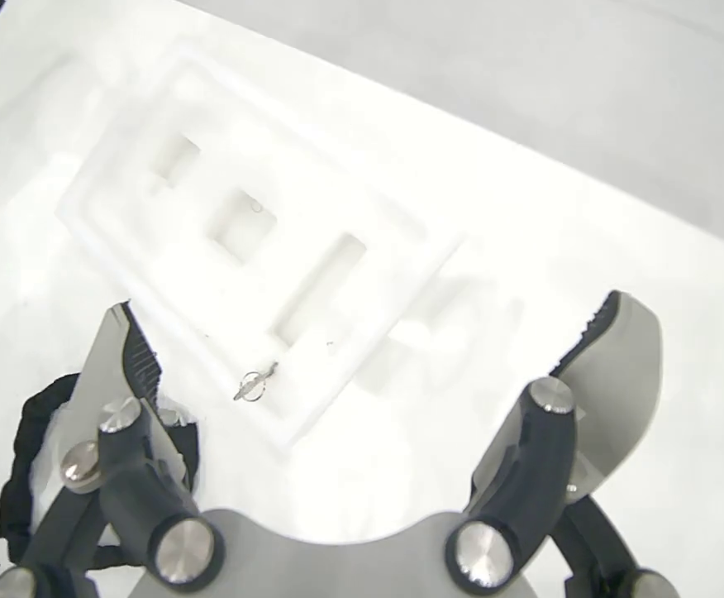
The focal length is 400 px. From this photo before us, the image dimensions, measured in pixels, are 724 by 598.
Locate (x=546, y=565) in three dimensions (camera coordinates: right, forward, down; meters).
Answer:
(0.132, 0.284, 0.191)

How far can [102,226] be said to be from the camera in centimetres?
33.3

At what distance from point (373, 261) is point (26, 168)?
410 millimetres

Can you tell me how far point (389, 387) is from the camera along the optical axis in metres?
0.316

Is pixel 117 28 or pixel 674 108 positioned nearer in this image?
pixel 117 28

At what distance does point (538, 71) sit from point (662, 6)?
324mm

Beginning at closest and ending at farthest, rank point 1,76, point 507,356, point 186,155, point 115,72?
point 507,356 → point 186,155 → point 115,72 → point 1,76

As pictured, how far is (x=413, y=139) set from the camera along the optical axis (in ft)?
1.005

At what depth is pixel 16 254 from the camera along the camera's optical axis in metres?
0.396

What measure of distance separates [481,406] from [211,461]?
23.1cm

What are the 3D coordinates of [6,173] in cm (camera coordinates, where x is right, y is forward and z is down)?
(-40.3, 40.6, -14.1)

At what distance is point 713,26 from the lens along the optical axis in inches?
31.44

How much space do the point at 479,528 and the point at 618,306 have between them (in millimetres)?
59

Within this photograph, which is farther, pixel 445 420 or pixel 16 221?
pixel 16 221

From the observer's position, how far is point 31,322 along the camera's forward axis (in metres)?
0.386

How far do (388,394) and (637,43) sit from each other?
1031 mm

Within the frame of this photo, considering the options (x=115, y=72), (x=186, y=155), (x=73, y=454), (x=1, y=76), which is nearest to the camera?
(x=73, y=454)

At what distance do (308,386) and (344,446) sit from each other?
67 mm

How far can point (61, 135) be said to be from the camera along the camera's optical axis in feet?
1.283

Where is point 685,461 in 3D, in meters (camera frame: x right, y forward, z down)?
(0.223, 0.269, 0.112)

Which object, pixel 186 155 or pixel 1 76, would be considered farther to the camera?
pixel 1 76

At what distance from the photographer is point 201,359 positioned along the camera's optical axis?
34.9cm

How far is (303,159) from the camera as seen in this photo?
0.308 metres
